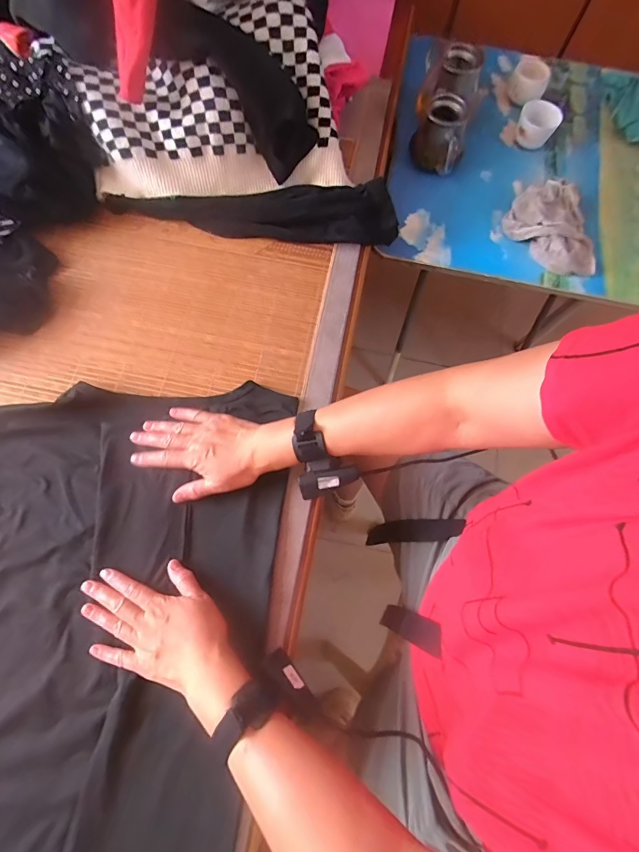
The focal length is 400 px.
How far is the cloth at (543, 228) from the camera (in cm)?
69.1
